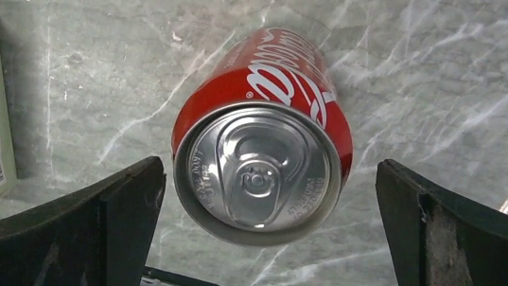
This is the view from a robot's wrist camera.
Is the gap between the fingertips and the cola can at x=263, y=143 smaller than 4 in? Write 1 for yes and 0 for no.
1
